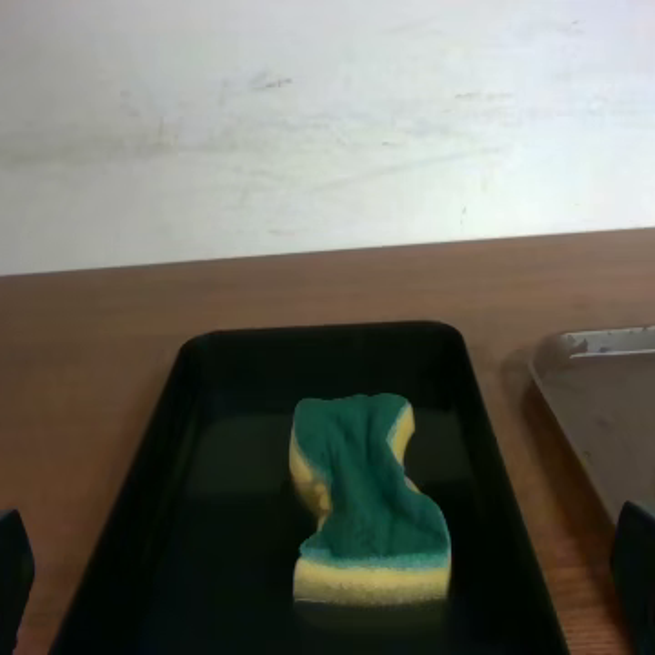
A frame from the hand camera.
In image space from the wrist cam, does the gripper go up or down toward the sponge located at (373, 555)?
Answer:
Down
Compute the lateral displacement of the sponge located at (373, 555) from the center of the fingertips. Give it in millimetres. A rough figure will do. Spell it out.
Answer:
Twenty-one millimetres to the right
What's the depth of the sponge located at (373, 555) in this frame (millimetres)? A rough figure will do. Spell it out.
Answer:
Two hundred fifty-two millimetres
